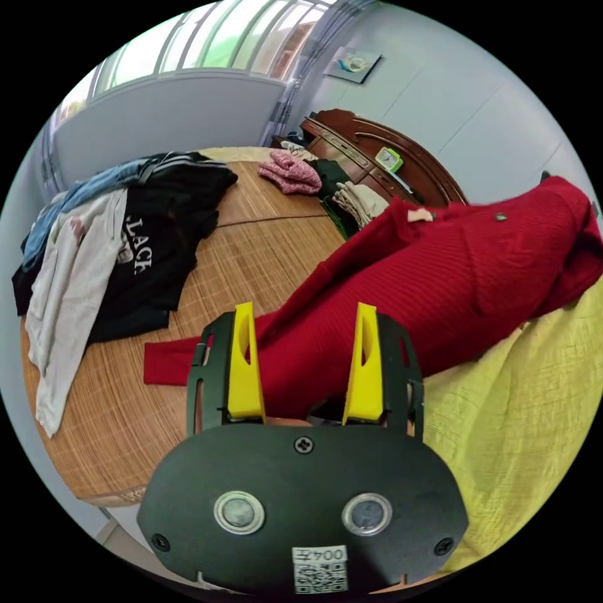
[request] What depth would a depth sensor at the camera report for the point at (250, 232), in cm?
[reply] 75.9 centimeters.
[request] Would the point at (225, 274) be more than 100 centimeters from the camera in this shot?
[reply] No.
[request] How far away from the viewer does the point at (309, 232) sit, in cm?
[reply] 94.1 centimeters.
[request] What's the depth to the point at (313, 208), in cm?
[reply] 106.6 centimeters.
[request] Estimate the distance between the camera and the point at (298, 179). In cm, please.
[reply] 95.5 centimeters.
[request] Find the distance between the point at (394, 188) and the camera. In cm, please.
[reply] 117.6 centimeters.
